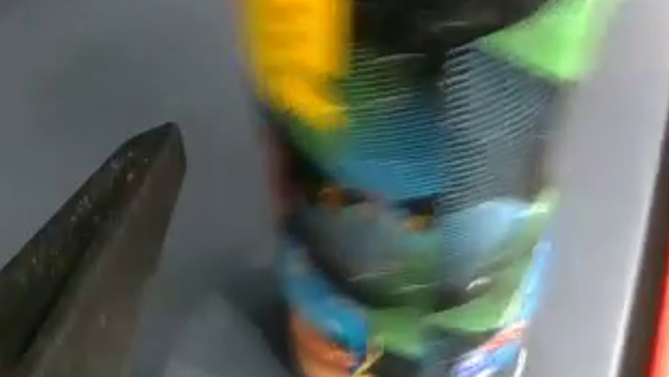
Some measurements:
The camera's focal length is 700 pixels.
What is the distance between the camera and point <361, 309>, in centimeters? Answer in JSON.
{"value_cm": 14.4}

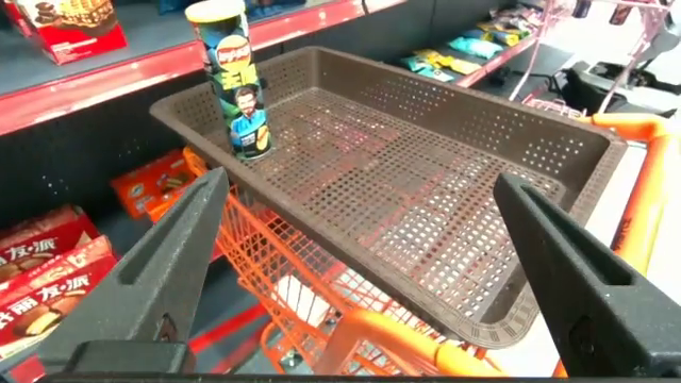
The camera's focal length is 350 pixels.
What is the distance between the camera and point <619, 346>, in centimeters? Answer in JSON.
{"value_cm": 6.7}

